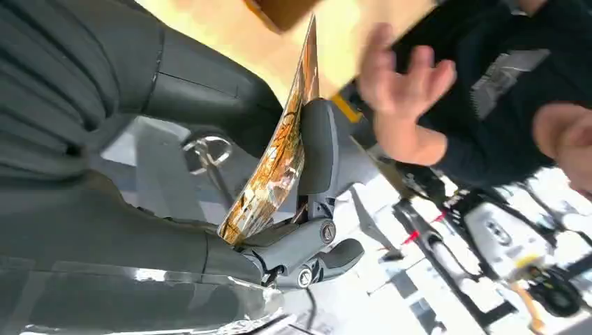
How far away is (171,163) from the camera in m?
1.345

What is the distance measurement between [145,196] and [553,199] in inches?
74.15

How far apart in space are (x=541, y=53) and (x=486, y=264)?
1.237m

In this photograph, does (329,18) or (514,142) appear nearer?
(329,18)

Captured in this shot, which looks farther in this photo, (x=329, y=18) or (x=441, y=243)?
(x=441, y=243)

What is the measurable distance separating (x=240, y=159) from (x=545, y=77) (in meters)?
1.655

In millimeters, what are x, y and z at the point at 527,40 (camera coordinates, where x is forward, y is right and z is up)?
(655, 506, 284)

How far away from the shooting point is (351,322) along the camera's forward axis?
4588mm

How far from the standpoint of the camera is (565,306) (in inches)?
56.09

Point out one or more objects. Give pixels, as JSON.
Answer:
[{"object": "card", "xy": [279, 157]}]

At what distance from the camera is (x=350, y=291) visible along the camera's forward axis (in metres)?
4.837

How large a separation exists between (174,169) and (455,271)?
60.23 inches

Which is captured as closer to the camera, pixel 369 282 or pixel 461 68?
pixel 461 68

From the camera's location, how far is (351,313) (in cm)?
465.2

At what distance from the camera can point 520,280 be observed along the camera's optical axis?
4.762ft

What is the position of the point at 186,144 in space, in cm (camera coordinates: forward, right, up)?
(162.4, -59.1, 13.3)

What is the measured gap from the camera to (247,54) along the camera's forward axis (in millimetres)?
450

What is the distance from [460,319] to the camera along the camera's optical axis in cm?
428.1
